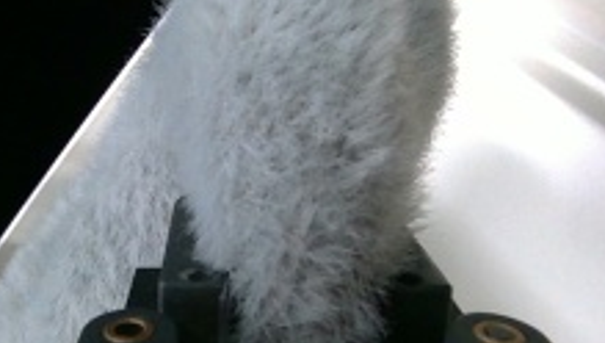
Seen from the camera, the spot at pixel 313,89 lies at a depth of 8.1 centimeters.
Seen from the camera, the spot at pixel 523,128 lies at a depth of 22.5 centimeters.
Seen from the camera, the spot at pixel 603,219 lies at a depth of 20.0 centimeters.
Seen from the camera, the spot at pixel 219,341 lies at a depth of 7.6 centimeters.
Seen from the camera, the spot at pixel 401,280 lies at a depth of 8.1 centimeters.
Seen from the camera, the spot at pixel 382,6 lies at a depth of 8.3 centimeters.
